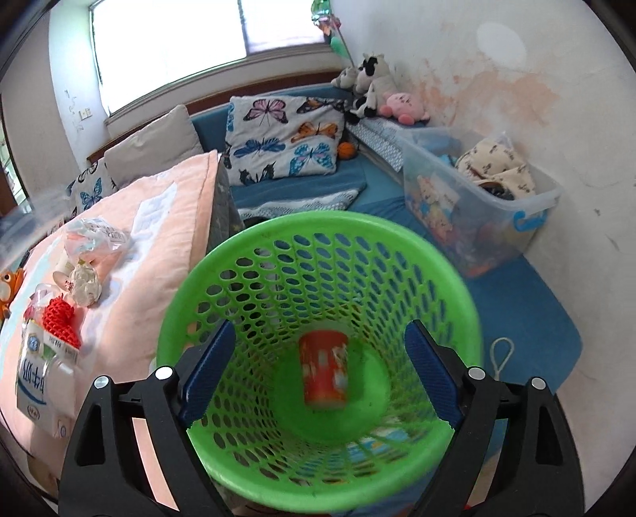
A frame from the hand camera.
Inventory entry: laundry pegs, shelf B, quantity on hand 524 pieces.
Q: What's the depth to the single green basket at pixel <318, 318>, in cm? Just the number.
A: 37.2
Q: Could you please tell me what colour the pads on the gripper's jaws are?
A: Dark blue
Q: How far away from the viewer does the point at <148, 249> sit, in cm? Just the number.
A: 28.2
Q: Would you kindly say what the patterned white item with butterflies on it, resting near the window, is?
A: It is a cushion decorated with colourful butterflies.
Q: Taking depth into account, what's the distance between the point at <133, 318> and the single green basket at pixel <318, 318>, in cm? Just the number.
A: 26.2
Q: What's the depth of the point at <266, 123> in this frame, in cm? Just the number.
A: 102.9
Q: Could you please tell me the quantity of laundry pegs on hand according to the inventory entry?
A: 524 pieces
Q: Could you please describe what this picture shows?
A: A gripper is positioned around a green perforated basket holding a red cylindrical item, with a blue cushioned seat, pillows, soft toys and a clear plastic tub by a bright window behind it.
